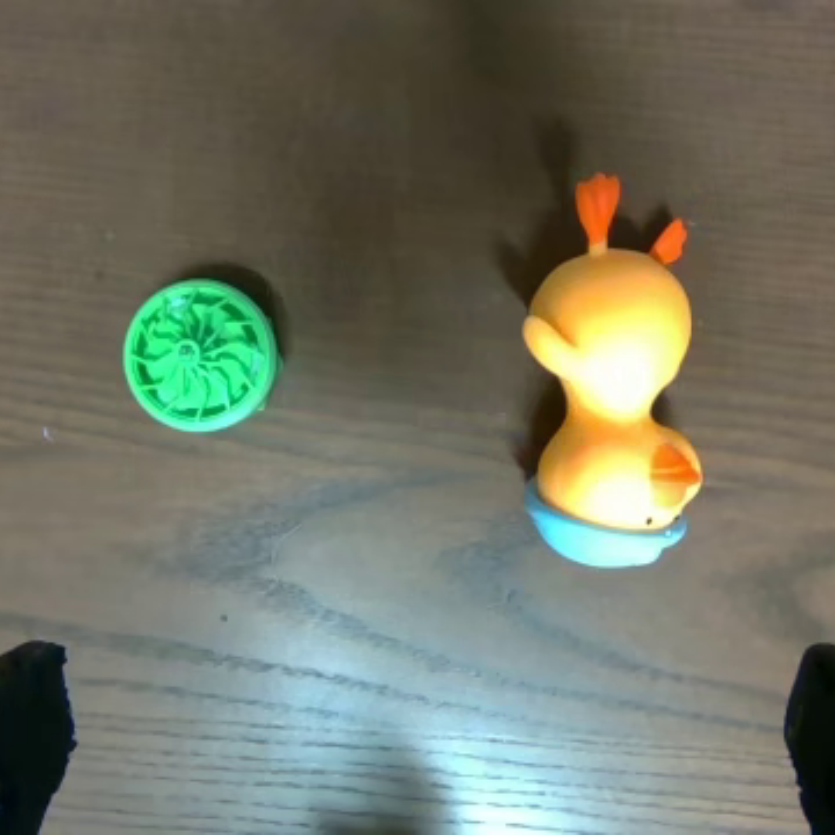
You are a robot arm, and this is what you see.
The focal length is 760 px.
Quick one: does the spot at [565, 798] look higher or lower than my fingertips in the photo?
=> Lower.
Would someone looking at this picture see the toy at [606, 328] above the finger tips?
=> Yes.
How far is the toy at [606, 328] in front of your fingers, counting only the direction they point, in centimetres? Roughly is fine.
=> 15 centimetres.
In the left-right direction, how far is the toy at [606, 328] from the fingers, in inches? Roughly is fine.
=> 2 inches to the right.
